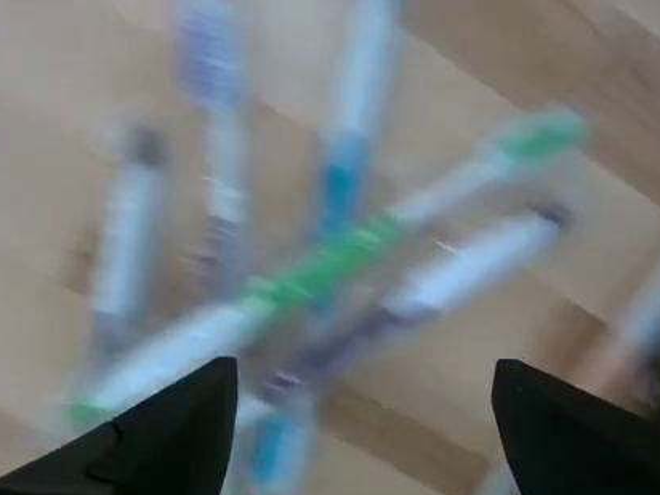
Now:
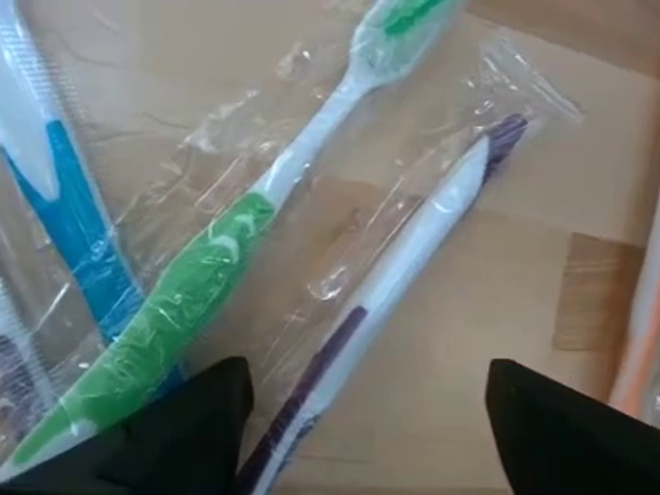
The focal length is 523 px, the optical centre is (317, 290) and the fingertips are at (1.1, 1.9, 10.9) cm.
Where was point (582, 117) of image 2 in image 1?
[602, 221]
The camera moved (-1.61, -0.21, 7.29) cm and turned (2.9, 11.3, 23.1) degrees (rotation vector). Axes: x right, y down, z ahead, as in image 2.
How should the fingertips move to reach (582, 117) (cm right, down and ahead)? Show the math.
In image 1: (602, 221)
Lens distortion: small
With the camera's turn undone = (602, 221) rotated by (-2.9, -11.3, -23.1) degrees = (441, 173)
Shift in x = 441 - 582 = -141 px
Pixels from centre = 441 - 317 = 124 px
Depth = (focal length · move right - pixels from centre · move ahead) / shift = (523 · (-1.61) - 124 · 7.29) / (-141) = (-842.03 - 903.96) / (-141) = -1745.99 / (-141) = 12.4 cm
Right of the camera = (x - centre x) · depth / focal length = (582 - 317) · 12.4 / 523 = 6.3 cm
Down from the camera = (y - centre y) · depth / focal length = (117 - 290) · 12.4 / 523 = -4.1 cm
From the fingertips = (right, down, depth) - fingertips = (6.3, -4.1, 12.4) - (1.1, 1.9, 10.9) = (5.2, -6.0, 1.5) cm
Would closing now pinch that exact spot? no
